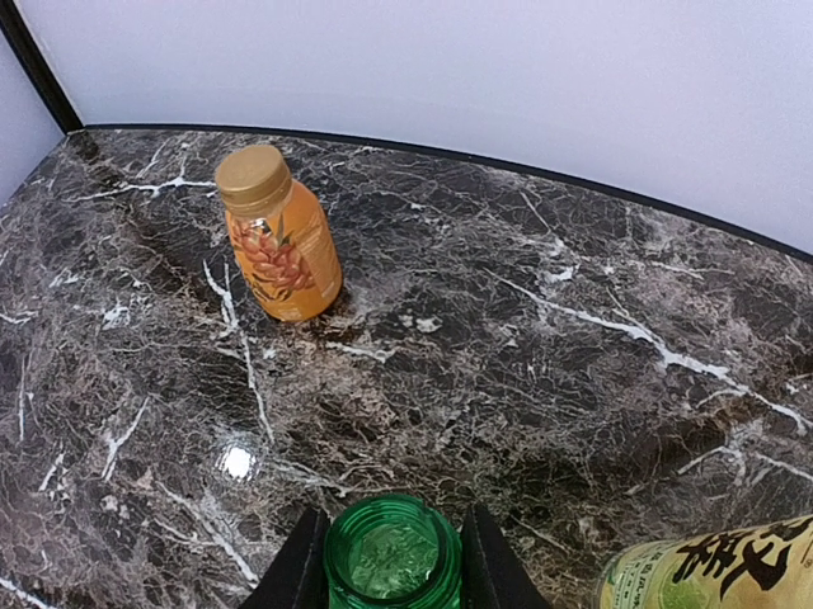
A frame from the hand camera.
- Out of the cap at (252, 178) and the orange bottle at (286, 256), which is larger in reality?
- the orange bottle
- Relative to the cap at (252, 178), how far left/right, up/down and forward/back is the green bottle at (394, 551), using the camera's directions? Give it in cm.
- 7.3 centimeters right, then 11.6 centimeters down, then 13.1 centimeters back
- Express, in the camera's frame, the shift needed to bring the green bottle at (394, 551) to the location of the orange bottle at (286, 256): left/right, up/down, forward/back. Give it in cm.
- 6.2 centimeters left, then 7.8 centimeters up, then 16.4 centimeters forward
